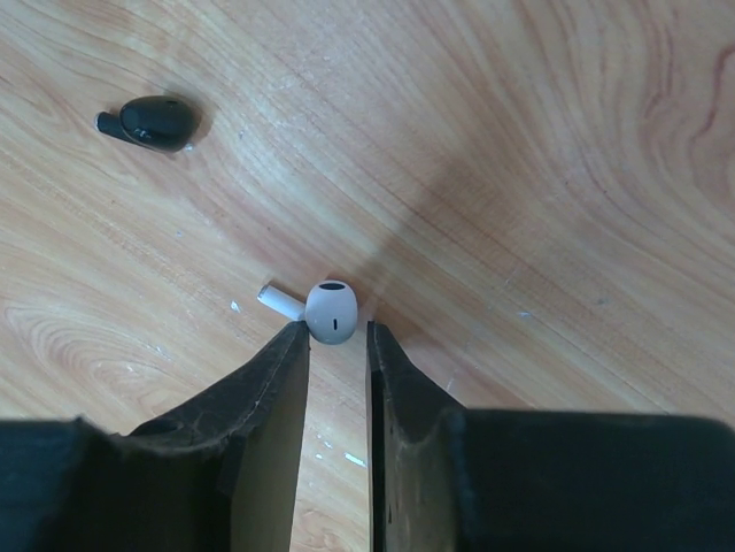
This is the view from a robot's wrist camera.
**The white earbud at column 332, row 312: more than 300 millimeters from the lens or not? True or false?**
false

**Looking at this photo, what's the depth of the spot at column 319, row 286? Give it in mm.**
roughly 144 millimeters

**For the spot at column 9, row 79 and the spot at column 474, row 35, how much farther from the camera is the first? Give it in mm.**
roughly 31 millimeters

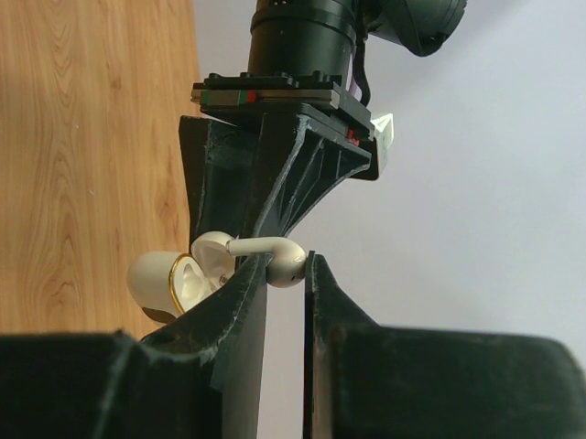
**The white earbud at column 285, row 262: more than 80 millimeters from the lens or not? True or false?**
true

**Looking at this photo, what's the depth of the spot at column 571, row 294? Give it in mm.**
roughly 547 millimeters

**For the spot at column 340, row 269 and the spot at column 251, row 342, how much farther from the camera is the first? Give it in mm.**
roughly 530 millimeters

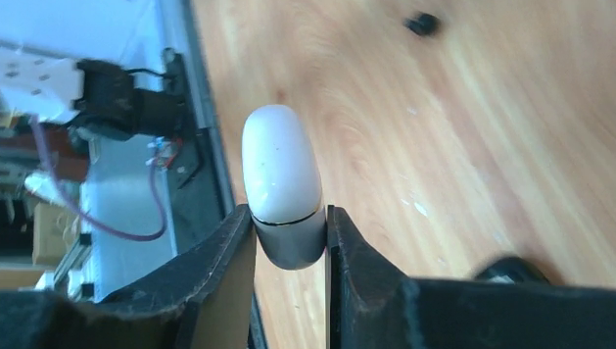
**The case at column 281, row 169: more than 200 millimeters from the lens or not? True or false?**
false

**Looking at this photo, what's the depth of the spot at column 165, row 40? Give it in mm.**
roughly 672 millimeters

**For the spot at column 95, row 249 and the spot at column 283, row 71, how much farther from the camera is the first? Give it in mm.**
roughly 443 millimeters

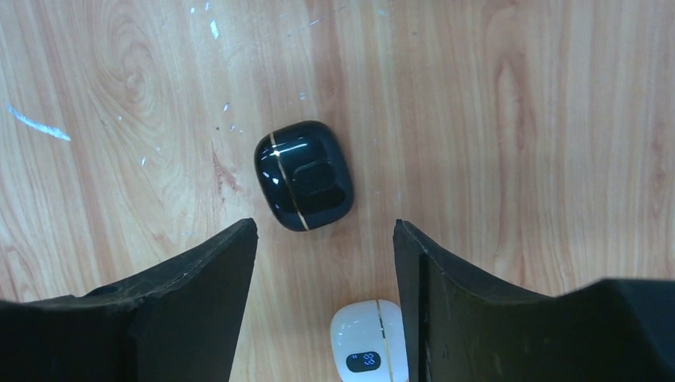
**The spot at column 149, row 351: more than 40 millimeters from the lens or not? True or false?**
true

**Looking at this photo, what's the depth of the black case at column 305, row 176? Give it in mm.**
roughly 163 millimeters

